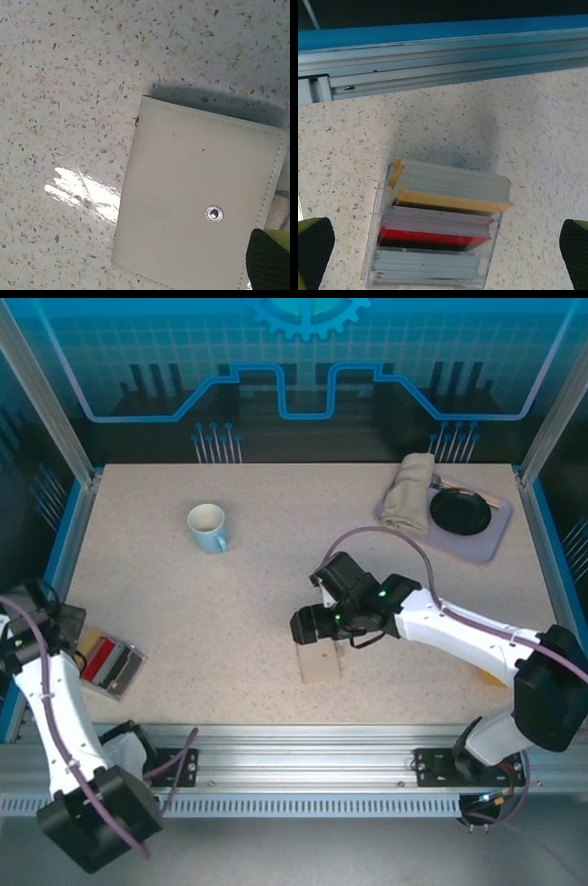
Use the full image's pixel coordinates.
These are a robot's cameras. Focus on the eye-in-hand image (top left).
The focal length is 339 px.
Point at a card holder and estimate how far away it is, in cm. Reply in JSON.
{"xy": [201, 212], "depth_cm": 18.0}
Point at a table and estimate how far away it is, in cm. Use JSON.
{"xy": [11, 40], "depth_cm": 23.8}
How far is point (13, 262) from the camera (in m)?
0.250
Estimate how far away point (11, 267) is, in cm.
25.1
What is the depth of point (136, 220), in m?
0.195
